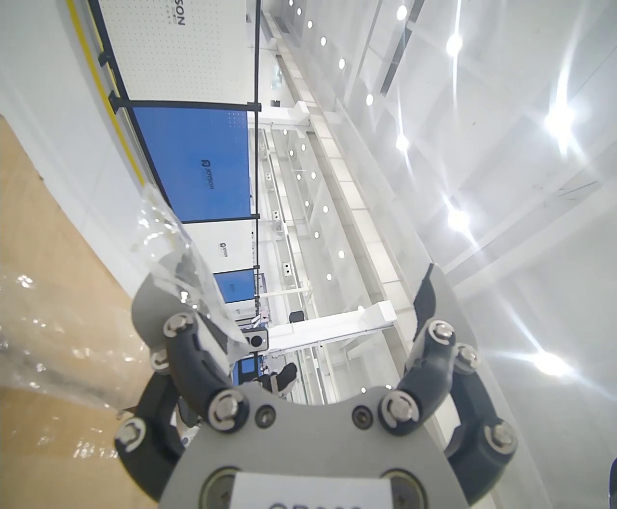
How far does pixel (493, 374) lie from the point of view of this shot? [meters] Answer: Depth: 3.69 m.
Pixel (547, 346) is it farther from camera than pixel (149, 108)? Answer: Yes.
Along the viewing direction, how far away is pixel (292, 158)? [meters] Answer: The camera is 8.18 m from pixel (292, 158).
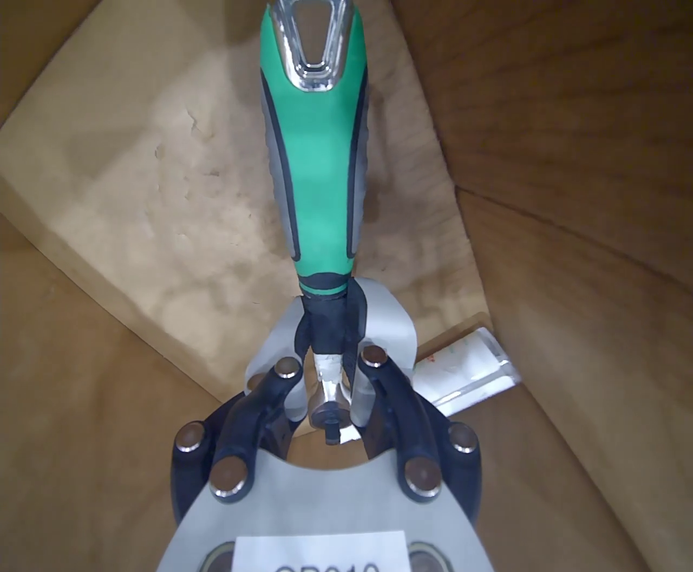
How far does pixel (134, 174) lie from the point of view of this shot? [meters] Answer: Depth: 0.13 m.
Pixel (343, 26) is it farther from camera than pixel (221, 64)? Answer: No.
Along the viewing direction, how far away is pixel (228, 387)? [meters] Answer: The camera is 0.21 m from pixel (228, 387).
